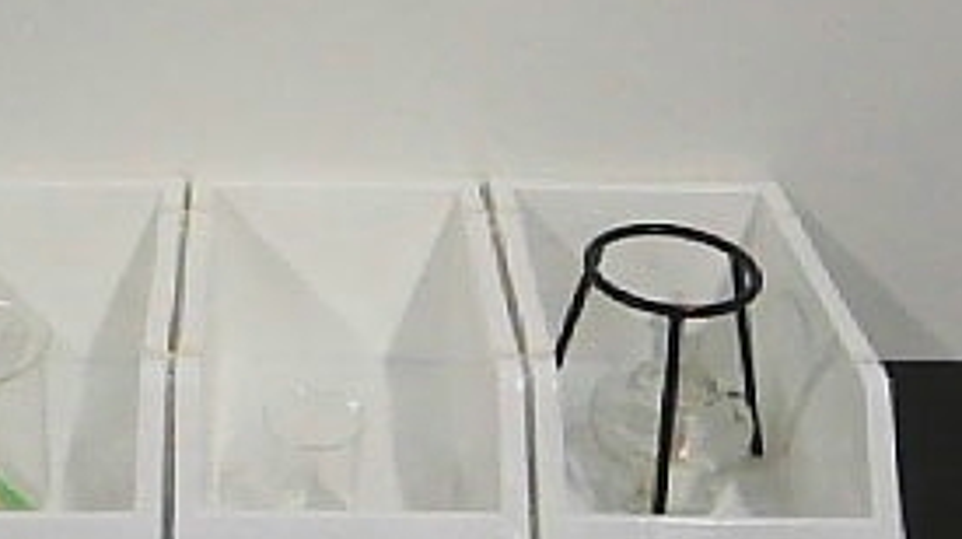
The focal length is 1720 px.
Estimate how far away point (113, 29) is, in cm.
88.9
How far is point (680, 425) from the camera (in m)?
0.841
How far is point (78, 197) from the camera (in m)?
0.917
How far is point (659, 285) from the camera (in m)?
0.922
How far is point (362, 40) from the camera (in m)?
0.891
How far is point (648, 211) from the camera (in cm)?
91.0
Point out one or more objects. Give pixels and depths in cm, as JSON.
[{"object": "black wire tripod stand", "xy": [669, 271], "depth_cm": 92.0}, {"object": "small clear glass beaker", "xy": [309, 432], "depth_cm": 88.5}, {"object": "clear glass flask", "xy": [620, 372], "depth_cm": 94.7}]
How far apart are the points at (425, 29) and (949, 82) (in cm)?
27.8
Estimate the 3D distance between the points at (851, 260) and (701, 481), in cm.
17.1
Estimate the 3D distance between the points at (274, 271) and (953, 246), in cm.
37.3
